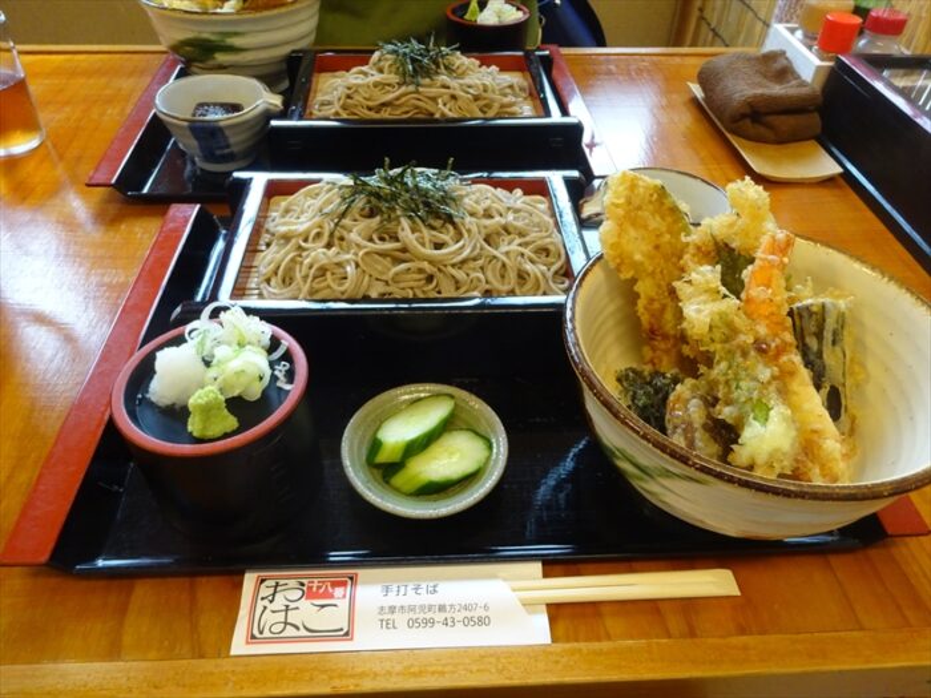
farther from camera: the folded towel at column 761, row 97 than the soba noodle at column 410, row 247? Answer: yes
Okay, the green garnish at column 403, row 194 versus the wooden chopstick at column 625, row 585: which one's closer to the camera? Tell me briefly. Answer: It looks like the wooden chopstick is nearer.
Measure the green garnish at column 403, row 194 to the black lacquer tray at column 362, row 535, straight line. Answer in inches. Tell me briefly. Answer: Straight line: 9.0 inches.
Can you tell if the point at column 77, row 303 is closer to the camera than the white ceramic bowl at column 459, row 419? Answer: no
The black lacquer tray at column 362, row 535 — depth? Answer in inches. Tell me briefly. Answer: I'd say 17.2 inches.
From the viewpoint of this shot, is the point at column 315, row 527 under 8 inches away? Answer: no
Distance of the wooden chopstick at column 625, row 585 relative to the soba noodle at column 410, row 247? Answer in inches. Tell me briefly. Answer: Somewhere around 9.6 inches.
